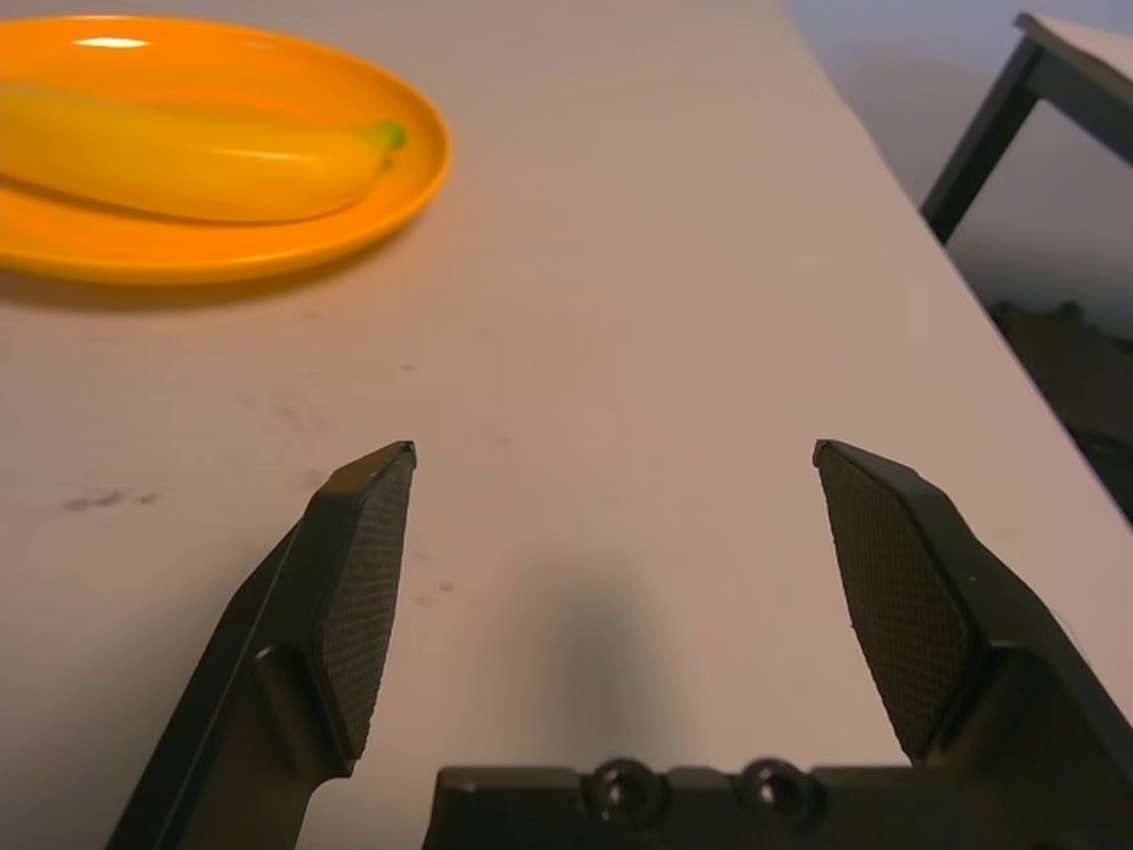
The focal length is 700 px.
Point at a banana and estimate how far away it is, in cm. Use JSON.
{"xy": [112, 151], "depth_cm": 22.3}
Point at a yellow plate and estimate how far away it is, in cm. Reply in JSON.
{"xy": [206, 66], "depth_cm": 29.1}
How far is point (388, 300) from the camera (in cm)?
22.7
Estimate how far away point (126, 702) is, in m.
0.128
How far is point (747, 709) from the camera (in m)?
0.156
